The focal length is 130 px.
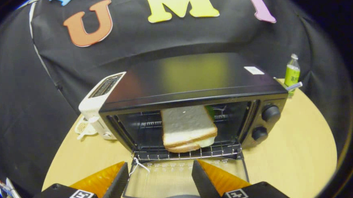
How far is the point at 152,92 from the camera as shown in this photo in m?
0.204

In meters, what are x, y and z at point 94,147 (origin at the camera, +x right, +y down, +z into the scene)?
(-0.266, 0.177, 0.332)

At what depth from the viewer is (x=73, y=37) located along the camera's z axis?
0.470 metres

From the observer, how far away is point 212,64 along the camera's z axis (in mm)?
277

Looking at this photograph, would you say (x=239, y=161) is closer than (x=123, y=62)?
Yes

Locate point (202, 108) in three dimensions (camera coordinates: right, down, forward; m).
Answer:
(0.058, 0.022, 0.278)

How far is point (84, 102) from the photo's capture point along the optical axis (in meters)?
0.277

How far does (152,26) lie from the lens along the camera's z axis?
52.2 cm

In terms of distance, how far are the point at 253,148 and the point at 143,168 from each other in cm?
28.1

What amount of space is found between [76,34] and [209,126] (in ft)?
2.638

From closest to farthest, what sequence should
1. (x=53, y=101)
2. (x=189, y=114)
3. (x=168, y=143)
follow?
(x=168, y=143)
(x=189, y=114)
(x=53, y=101)

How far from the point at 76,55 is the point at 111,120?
0.635m

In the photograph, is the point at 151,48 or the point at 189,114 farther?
the point at 151,48

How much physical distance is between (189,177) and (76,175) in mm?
326

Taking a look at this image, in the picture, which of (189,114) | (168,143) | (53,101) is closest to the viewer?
(168,143)

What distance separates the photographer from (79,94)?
2.138ft

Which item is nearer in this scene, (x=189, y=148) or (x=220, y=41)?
(x=189, y=148)

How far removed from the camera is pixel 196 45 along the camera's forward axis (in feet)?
1.898

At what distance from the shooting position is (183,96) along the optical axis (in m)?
0.181

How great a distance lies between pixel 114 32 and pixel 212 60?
1.700ft

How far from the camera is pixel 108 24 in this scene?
48.0 cm

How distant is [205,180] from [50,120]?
3.082 ft

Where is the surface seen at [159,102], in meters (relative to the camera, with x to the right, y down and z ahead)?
(-0.023, 0.005, 0.179)
